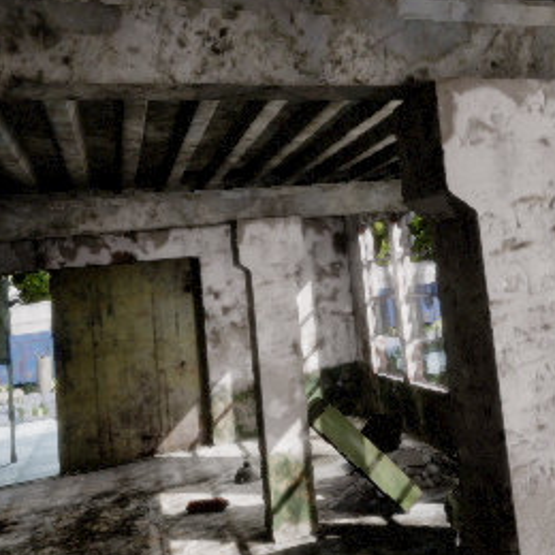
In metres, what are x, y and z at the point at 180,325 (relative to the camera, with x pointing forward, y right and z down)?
(15.25, -1.86, 0.90)

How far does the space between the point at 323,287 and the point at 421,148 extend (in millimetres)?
12342

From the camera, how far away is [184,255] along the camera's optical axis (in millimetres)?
15016

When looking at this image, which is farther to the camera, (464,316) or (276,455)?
(276,455)

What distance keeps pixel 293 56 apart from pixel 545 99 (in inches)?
50.2

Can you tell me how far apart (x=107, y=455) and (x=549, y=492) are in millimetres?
12834

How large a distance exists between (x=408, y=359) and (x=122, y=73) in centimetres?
1066

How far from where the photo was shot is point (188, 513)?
1073 centimetres

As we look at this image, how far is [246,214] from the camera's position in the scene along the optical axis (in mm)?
9051

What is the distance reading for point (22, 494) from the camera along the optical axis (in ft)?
45.0

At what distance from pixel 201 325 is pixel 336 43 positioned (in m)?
12.6

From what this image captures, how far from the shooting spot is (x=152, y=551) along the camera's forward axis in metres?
9.48

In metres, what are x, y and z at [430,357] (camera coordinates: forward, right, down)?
(24.70, 5.62, 2.84)

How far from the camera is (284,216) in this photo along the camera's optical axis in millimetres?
9178

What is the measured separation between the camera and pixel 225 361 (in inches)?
595

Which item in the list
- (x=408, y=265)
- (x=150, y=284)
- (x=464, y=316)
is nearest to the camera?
(x=464, y=316)

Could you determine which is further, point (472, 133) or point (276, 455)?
point (276, 455)

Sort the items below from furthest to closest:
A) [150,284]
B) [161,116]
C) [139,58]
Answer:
1. [150,284]
2. [161,116]
3. [139,58]

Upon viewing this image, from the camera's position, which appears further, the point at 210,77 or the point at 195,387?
the point at 195,387

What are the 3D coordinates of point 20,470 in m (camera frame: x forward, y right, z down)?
(16.31, -5.06, 3.84)

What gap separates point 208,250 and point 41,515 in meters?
5.56

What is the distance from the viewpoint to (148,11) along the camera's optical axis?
9.26 ft

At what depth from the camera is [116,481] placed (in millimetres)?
13487
